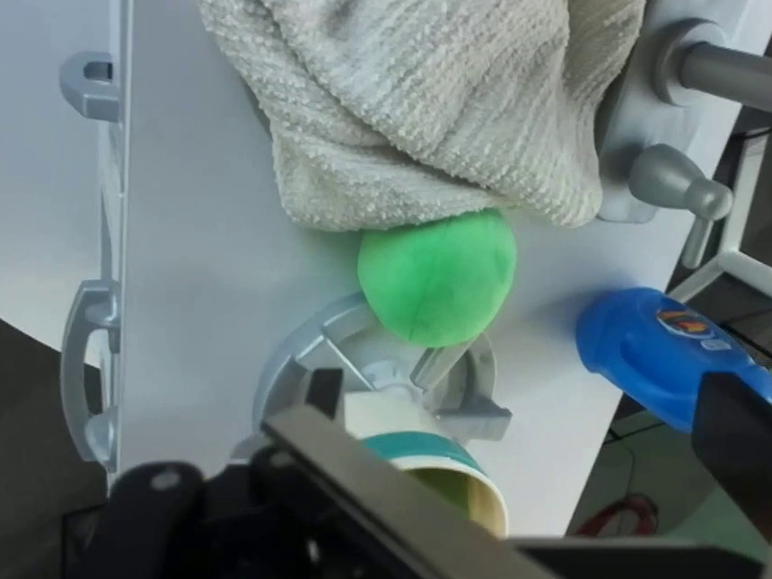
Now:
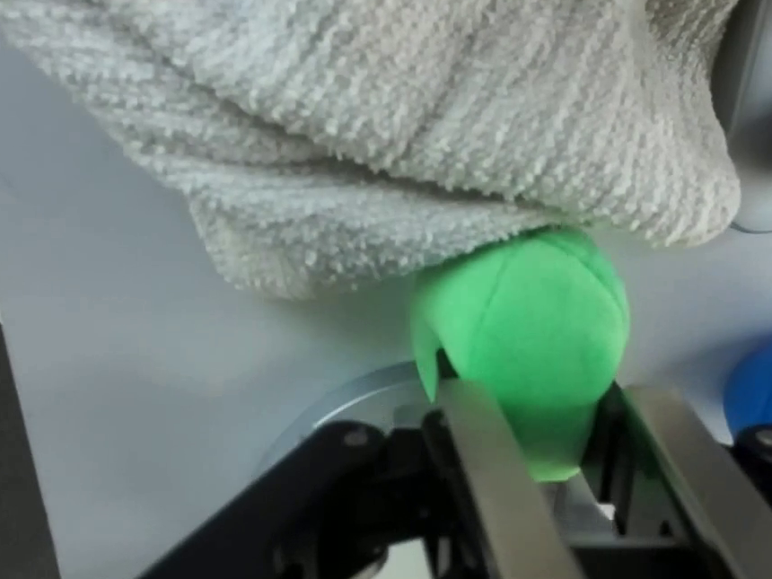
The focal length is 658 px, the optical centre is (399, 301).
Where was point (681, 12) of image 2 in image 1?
[582, 81]
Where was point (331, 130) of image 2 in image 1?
[401, 133]
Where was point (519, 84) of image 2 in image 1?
[497, 121]
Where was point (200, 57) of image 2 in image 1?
[336, 79]
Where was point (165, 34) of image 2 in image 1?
[319, 63]
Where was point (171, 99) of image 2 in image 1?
[313, 100]
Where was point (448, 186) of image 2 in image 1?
[452, 174]
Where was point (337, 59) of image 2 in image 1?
[410, 93]
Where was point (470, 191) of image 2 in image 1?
[462, 179]
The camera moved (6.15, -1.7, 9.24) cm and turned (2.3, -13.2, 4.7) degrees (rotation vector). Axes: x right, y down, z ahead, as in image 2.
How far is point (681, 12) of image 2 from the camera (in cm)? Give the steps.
Same point in image 1: (582, 81)
Lens distortion: small
Corrected for the turn = (582, 81) rotated by (-2.3, 13.2, -4.7) degrees = (736, 69)
Parallax in y = 69 - 12 = 57 px
Pixels from centre = 69 - 301 = -232 px
Depth = (focal length × move down - pixels from centre × move ahead) / parallax = (658 × (-1.7) - (-232) × 9.24) / 57 = (-1118.6 - (-2143.68)) / 57 = 1025.08 / 57 = 18.0 cm
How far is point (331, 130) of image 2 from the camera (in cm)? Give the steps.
Same point in image 1: (401, 133)
Lens distortion: small
Corrected for the turn = (401, 133) rotated by (-2.3, 13.2, -4.7) degrees = (541, 151)
Parallax in x = 541 - 331 = 210 px
Pixels from centre = 541 - 399 = 142 px
Depth = (focal length × move right - pixels from centre × move ahead) / parallax = (658 × 6.15 - 142 × 9.24) / 210 = (4046.7 - 1312.08) / 210 = 2734.62 / 210 = 13.0 cm
